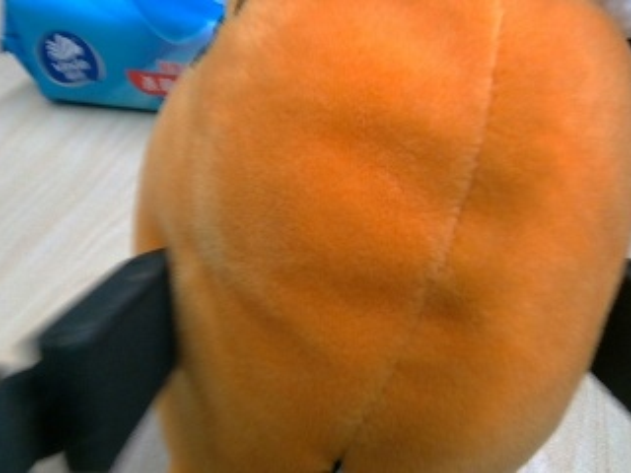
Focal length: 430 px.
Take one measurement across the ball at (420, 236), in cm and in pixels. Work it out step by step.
Real size ≈ 9.0 cm
Edge pixels: (135, 236), (630, 236)
Apparent size = 630 - 135 = 495 px
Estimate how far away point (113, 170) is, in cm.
21.3
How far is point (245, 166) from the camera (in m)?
0.062
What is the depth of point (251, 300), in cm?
6.5
